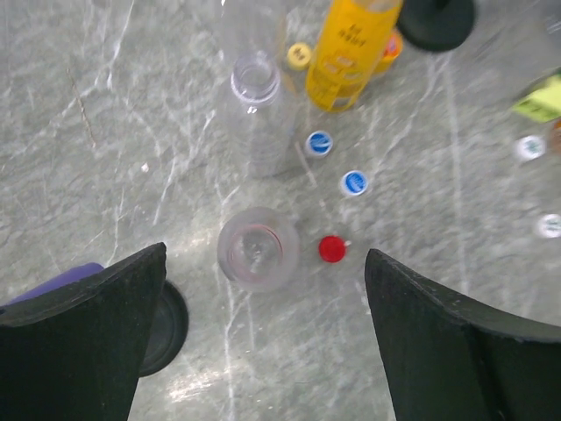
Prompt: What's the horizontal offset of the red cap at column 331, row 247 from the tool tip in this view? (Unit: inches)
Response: Best guess: 2.5 inches right.

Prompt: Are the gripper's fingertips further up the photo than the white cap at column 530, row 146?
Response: No.

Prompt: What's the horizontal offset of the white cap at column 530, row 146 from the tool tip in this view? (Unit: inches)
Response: Best guess: 12.3 inches right.

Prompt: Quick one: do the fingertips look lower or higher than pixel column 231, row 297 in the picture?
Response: In the picture, the fingertips appear higher than pixel column 231, row 297.

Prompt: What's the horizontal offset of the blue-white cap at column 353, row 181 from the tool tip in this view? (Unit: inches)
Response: Best guess: 3.5 inches right.

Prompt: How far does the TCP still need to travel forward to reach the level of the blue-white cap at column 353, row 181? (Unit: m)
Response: Close to 0.203 meters.

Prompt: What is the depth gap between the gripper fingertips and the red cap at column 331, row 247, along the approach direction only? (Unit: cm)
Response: That'd be 14.1 centimeters.

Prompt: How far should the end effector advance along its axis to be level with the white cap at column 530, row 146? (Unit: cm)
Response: 25.1 centimeters more.

